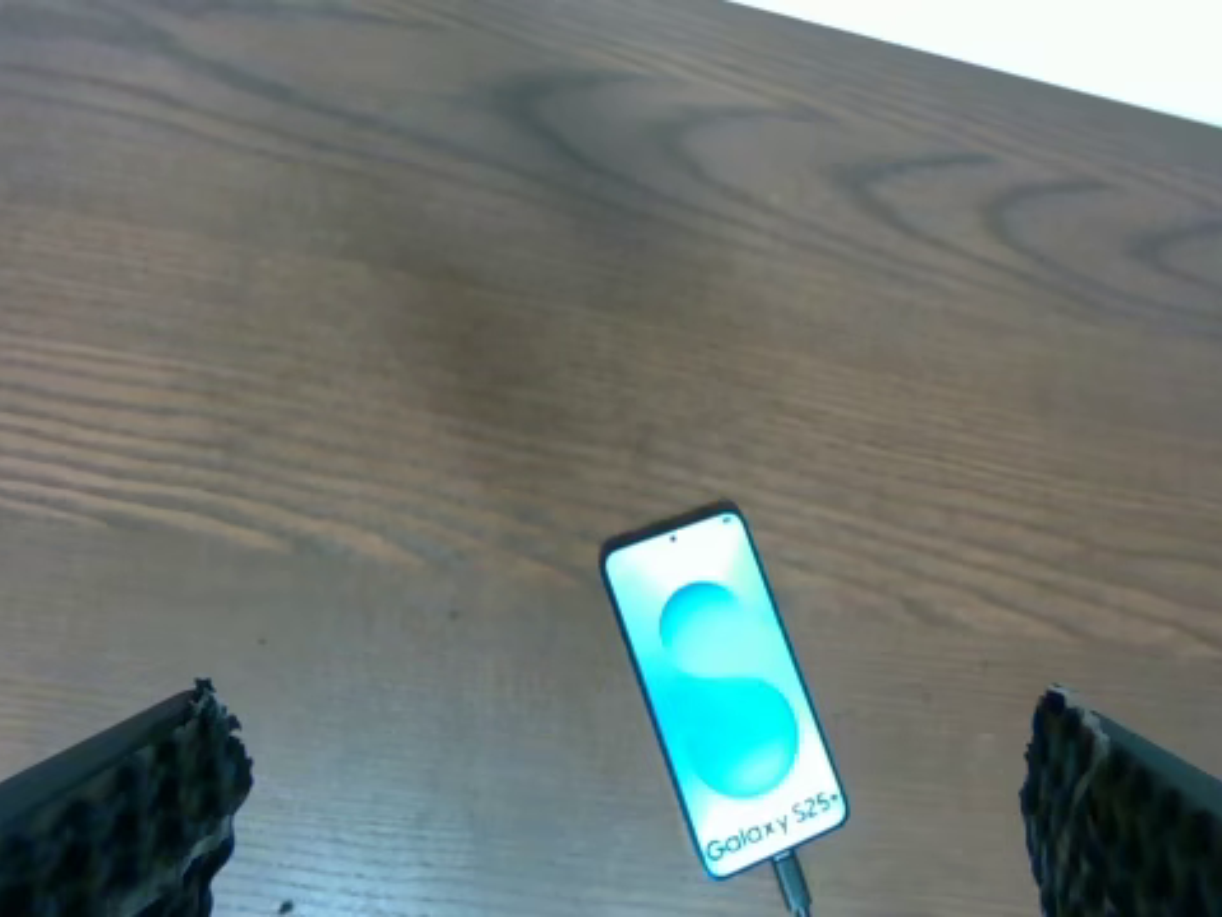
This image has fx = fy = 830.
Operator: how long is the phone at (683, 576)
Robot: 6.4in
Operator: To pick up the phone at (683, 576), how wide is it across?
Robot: 2.9in
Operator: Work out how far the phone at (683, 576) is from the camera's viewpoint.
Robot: 15.7in
